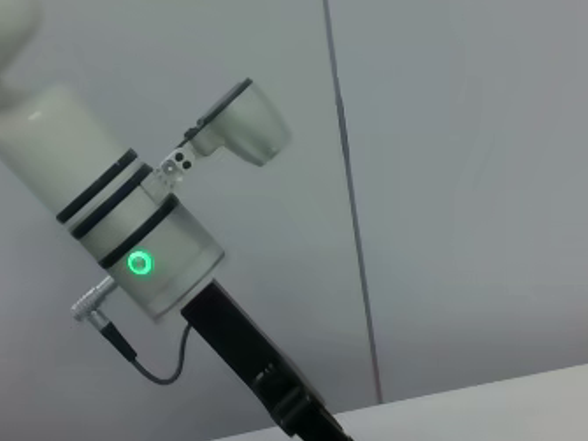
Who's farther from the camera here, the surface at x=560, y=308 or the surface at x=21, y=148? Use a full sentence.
In this photo, of the surface at x=560, y=308 and the surface at x=21, y=148, the more distant one is the surface at x=560, y=308.

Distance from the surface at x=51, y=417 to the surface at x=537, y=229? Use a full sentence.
The straight-line distance between the surface at x=537, y=229 and the surface at x=51, y=417 is 40.6 cm.

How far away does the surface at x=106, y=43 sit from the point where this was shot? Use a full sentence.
Along the camera's viewing axis, the surface at x=106, y=43 is 74.9 cm out.

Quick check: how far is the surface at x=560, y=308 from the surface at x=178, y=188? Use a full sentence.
Taking depth into account, the surface at x=560, y=308 and the surface at x=178, y=188 are 32.2 cm apart.

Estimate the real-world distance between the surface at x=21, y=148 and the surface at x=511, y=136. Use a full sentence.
The surface at x=21, y=148 and the surface at x=511, y=136 sit about 42.5 cm from each other.

